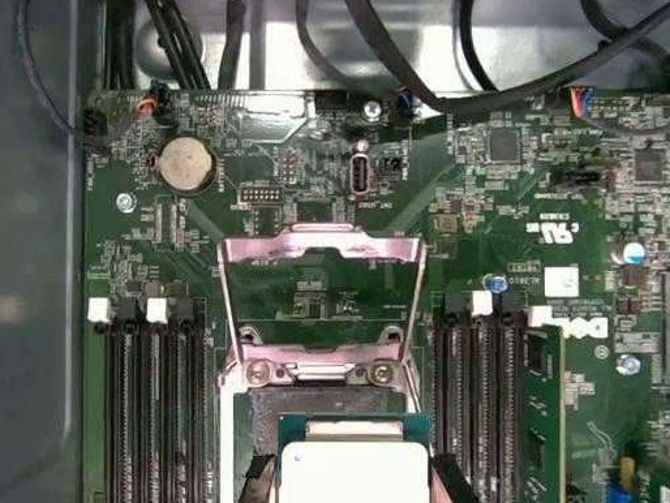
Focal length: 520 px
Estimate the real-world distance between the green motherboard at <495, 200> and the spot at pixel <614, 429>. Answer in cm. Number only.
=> 10.2
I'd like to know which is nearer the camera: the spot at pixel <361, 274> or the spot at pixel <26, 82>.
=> spot at pixel <26, 82>
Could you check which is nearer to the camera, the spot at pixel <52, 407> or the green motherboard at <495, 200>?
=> spot at pixel <52, 407>
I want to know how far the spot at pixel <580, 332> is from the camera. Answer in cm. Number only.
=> 20.3
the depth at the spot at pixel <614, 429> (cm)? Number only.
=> 20.2
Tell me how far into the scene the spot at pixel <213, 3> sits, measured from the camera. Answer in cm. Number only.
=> 21.9
